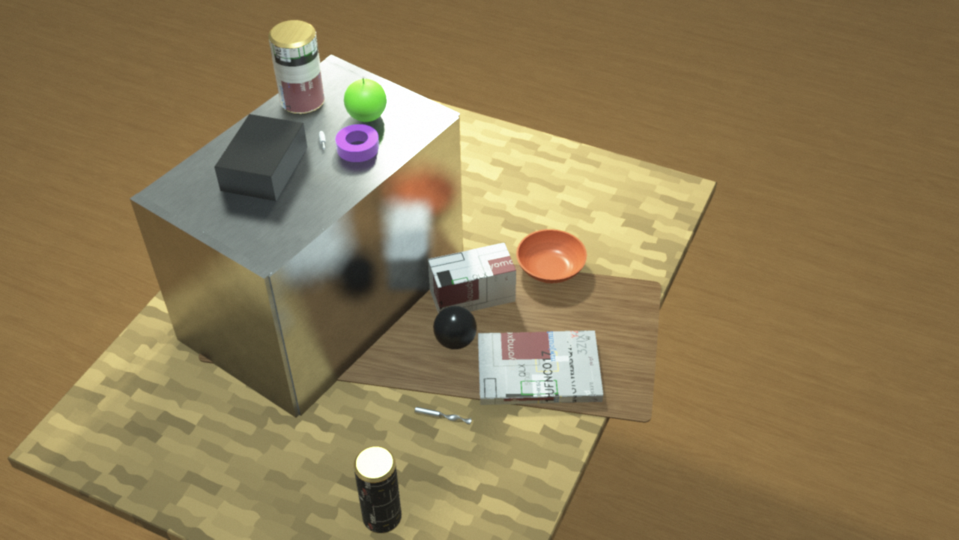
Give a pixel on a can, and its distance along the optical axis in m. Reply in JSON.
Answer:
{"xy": [377, 489], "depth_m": 1.323}

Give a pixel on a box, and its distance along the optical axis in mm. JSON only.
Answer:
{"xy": [473, 278], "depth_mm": 1620}

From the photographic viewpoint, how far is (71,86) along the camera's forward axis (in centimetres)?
339.6

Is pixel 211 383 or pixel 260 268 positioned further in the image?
pixel 211 383

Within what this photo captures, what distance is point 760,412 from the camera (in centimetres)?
249.9

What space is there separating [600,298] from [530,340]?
152 millimetres

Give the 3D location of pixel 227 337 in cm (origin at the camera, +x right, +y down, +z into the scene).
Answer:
(-36.1, 9.6, 150.8)

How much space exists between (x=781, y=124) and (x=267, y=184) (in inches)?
87.74

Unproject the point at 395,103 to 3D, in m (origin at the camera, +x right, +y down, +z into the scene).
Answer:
(-0.124, -0.246, 1.561)

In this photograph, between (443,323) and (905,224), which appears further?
(905,224)

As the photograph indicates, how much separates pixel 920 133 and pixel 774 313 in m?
0.92

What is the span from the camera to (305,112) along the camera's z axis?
154.0cm

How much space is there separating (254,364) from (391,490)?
30.6 centimetres

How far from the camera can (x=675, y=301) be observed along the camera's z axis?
8.998 ft

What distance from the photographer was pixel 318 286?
4.670 feet

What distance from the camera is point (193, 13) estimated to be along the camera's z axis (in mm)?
3679

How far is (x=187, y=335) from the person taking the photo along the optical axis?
1.60 meters

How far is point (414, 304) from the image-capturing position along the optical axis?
5.517 feet

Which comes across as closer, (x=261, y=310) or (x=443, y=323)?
(x=261, y=310)
